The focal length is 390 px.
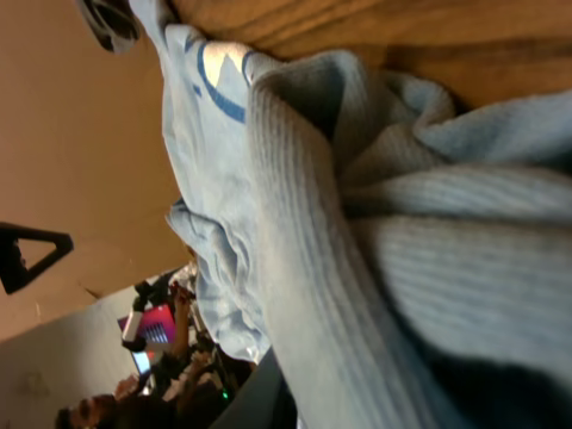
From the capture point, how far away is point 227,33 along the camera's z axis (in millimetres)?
162

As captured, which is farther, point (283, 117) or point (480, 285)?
point (283, 117)

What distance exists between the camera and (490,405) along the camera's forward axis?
0.166 ft

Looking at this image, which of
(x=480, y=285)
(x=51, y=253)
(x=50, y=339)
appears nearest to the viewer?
(x=480, y=285)

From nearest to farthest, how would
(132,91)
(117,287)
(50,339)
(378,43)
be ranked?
(378,43) → (132,91) → (117,287) → (50,339)

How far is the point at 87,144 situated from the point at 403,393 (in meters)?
0.89

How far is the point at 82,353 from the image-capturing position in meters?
4.37

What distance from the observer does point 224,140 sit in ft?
0.56

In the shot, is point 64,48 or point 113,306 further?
point 113,306

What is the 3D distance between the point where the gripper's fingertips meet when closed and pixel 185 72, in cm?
15.3

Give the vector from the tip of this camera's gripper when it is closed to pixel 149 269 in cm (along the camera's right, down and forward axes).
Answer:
(-33.7, 10.1, 87.0)

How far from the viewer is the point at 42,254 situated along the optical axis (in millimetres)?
363

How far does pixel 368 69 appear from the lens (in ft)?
0.24

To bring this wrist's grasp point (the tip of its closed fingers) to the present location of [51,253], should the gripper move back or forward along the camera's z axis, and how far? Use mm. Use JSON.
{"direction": "forward", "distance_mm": 267}

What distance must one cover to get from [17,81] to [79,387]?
465.0cm

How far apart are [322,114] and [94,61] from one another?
2.752 feet

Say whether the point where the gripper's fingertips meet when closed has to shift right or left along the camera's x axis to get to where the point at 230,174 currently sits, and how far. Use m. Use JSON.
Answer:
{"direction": "left", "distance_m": 0.031}

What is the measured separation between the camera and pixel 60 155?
0.81 meters

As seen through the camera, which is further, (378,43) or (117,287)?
(117,287)

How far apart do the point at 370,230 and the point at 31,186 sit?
911 mm

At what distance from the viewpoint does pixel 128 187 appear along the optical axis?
2.884 ft

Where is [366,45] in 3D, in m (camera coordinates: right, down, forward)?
(0.016, -0.034, 0.077)

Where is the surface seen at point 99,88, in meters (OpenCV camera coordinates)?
(-0.373, -0.253, 0.793)

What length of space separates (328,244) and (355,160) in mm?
21

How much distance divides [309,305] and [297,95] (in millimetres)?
44

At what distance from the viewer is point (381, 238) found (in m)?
0.06

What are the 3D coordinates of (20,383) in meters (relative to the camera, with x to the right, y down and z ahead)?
(-2.823, 1.802, 4.267)
